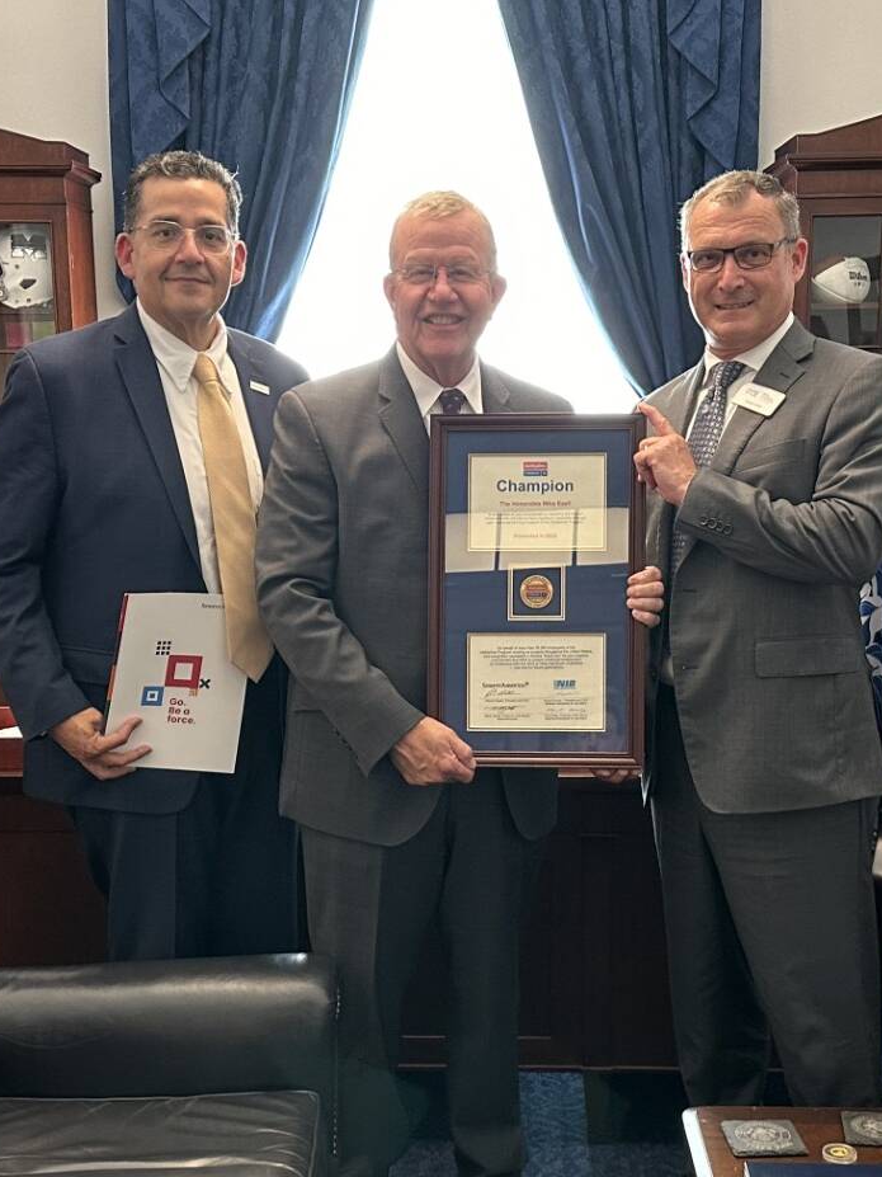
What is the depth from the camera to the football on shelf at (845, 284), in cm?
414.5
